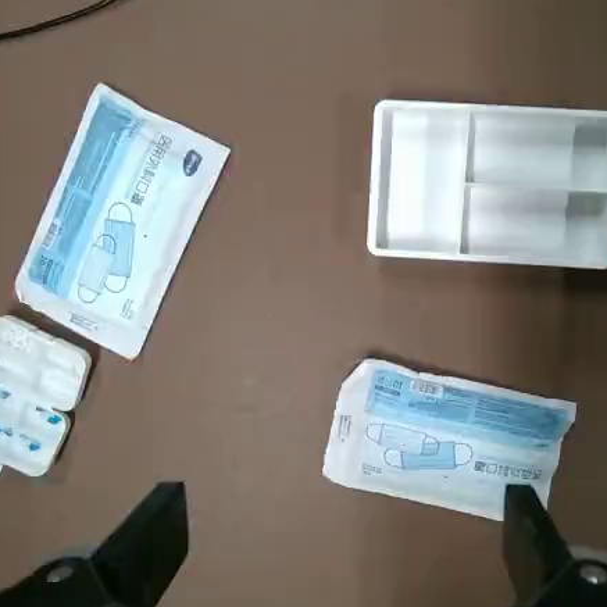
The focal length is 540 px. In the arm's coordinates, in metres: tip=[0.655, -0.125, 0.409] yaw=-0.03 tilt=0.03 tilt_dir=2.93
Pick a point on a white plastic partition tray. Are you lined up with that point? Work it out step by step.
White plastic partition tray: at (475, 184)
Where the gripper would land: (388, 318)
Error right in the image ≈ 0.087 m
Error up in the image ≈ 0.135 m
Image right, in the arm's axes = (cos(yaw), sin(yaw)) = (cos(-0.03), sin(-0.03)) = (1.000, -0.030)
Image up, in the arm's axes = (-sin(yaw), cos(yaw)) = (0.030, 1.000)
Move = error right × image right + error up × image up = 0.087 × (1.000, -0.030) + 0.135 × (0.030, 1.000) = (0.091, 0.132) m
Target = tip + move = (0.655, -0.125) + (0.091, 0.132) = (0.746, 0.007) m
Length of the move = √(0.091² + 0.132²) = 0.160 m
Lined up (within 0.02 m)? 0.160 ≥ 0.02, so no
